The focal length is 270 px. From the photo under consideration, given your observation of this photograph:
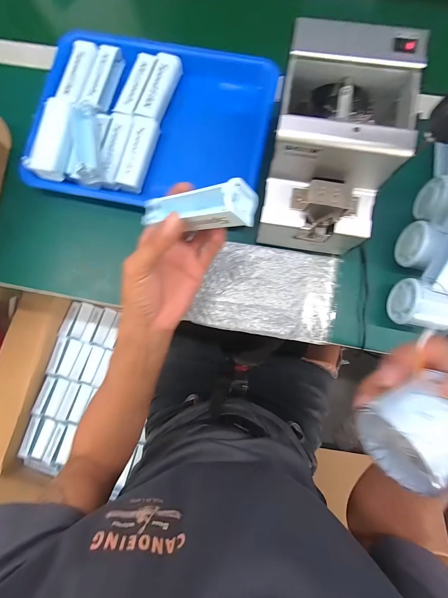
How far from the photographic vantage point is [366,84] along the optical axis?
0.855 ft

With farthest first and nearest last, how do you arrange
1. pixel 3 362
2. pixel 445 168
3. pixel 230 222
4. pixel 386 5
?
pixel 3 362, pixel 386 5, pixel 445 168, pixel 230 222

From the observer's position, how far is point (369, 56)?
0.811ft

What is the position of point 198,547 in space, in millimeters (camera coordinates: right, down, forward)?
(-21, 207, 222)

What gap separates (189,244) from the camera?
0.938 ft

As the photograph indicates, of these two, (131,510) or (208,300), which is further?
(208,300)

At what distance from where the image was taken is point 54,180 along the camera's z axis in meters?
0.37

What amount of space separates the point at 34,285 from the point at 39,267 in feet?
0.13

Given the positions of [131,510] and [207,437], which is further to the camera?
[207,437]

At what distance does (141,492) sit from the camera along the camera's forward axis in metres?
0.29

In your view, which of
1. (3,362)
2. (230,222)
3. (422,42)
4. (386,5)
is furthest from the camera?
(3,362)

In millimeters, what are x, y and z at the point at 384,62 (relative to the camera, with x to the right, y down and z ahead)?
(148, -219, 246)

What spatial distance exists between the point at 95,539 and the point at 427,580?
32.7 cm

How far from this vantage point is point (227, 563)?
0.669ft

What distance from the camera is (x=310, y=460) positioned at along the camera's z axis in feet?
1.65

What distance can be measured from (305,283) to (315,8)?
1.864 ft

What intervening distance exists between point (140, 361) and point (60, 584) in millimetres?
173

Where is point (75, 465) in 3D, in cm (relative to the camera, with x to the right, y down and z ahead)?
(-18.3, 20.5, 32.7)

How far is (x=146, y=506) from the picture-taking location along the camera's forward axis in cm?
26.8

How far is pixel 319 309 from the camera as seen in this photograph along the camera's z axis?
0.36 meters

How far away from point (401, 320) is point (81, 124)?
0.49 m

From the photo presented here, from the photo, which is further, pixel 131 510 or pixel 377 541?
pixel 377 541

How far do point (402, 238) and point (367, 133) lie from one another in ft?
0.58
